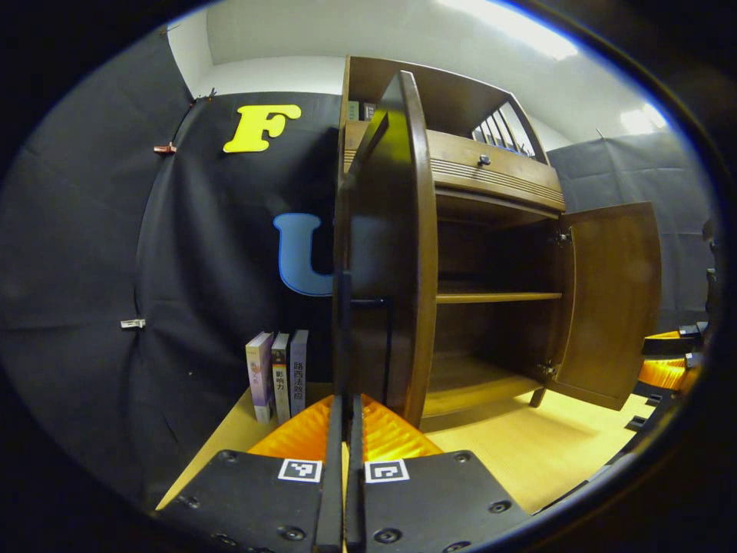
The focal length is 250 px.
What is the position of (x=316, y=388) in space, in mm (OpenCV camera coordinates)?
(-165, 420, 721)

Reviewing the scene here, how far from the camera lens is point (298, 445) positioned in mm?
74

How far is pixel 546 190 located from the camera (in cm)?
47.4

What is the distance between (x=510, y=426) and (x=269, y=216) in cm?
105.4

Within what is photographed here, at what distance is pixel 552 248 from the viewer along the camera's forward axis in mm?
527

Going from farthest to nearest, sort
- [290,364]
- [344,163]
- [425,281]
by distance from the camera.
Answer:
[290,364] > [344,163] > [425,281]

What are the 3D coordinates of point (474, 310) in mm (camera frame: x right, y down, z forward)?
(391, 139, 833)

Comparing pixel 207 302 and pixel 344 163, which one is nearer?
pixel 344 163

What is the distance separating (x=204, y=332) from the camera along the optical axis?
27.21 inches

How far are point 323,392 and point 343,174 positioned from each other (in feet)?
2.281

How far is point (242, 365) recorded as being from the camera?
2.419 feet

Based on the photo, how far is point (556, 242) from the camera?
0.508 metres

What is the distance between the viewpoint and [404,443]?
78mm

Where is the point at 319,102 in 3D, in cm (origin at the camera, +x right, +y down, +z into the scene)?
(-20.1, -91.8, 85.1)

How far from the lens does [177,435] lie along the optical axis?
56.8 centimetres

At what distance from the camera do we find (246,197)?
752 millimetres

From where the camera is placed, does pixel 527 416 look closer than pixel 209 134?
Yes

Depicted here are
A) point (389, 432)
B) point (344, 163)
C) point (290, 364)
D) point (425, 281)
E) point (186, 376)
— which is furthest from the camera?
point (186, 376)

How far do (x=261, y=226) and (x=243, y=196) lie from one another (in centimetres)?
15.1

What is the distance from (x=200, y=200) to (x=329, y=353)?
0.792 metres

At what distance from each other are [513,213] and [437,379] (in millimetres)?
561

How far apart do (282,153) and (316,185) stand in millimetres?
211

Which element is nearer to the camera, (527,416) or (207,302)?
(527,416)
